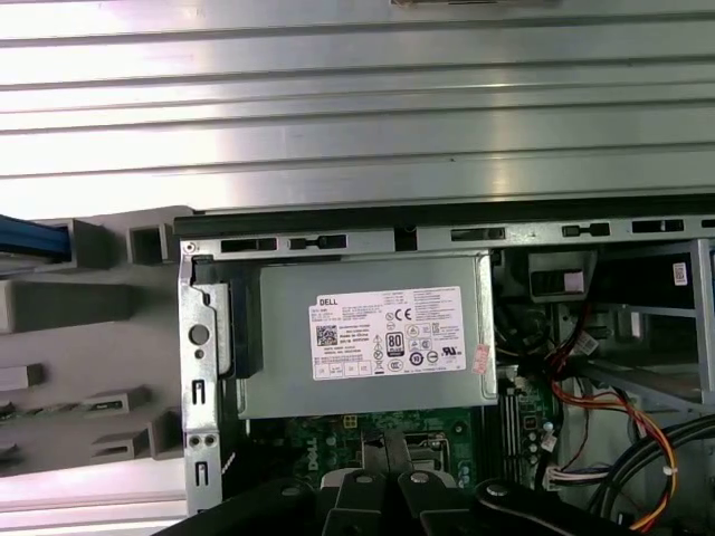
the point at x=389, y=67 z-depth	39.0 cm
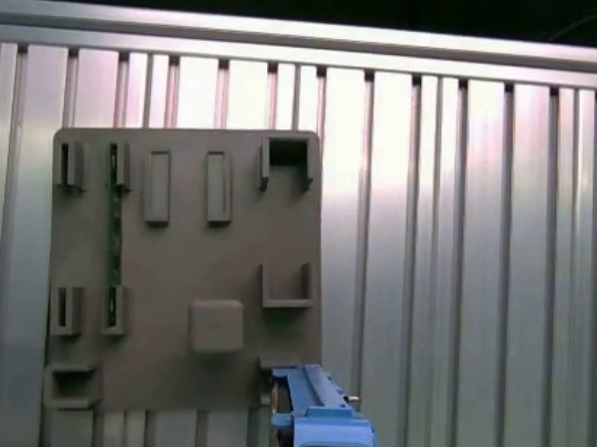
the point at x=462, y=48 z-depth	49.2 cm
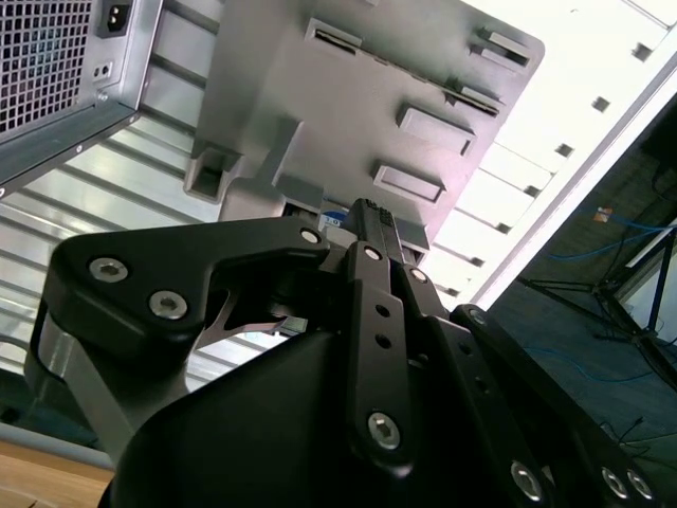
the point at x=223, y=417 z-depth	6.1 cm
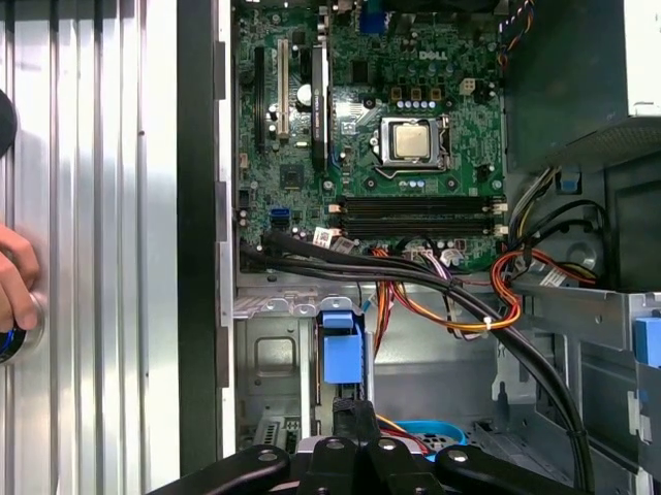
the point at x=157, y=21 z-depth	38.6 cm
